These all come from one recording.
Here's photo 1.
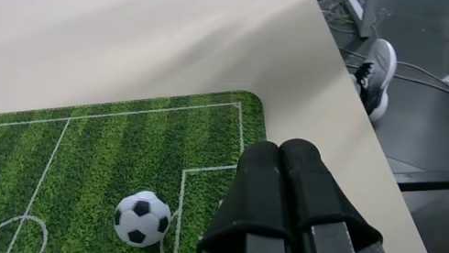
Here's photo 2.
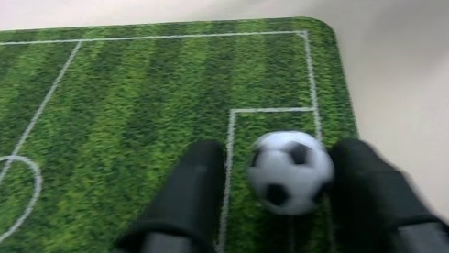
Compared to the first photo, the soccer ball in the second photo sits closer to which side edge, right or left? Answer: right
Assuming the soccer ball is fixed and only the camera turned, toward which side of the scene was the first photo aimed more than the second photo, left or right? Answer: right
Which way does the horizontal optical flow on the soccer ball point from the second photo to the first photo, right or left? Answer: left
